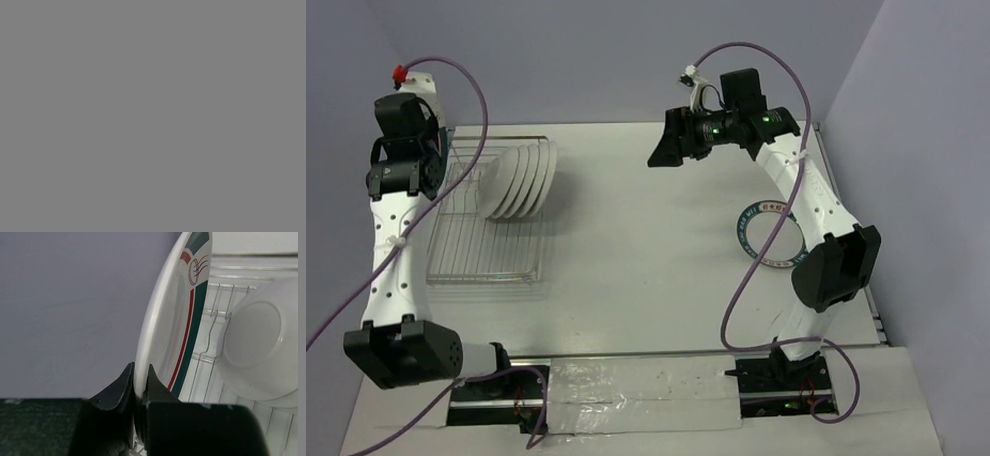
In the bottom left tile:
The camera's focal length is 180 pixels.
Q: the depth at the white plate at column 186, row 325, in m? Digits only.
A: 0.199
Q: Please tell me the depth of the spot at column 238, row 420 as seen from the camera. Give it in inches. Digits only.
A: 1.2
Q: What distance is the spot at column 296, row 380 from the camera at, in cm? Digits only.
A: 22.3
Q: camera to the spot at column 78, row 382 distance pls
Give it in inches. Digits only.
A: 12.2
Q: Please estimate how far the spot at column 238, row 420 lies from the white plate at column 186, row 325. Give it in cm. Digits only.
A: 17.3
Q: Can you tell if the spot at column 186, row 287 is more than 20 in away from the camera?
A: No.
